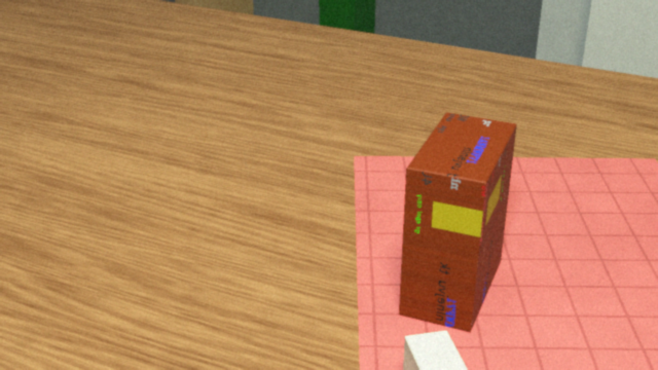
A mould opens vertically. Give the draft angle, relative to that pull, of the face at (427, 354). 90°
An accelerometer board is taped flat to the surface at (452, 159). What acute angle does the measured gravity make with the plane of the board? 90°
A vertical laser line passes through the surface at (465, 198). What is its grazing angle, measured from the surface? 0°
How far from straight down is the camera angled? 61°
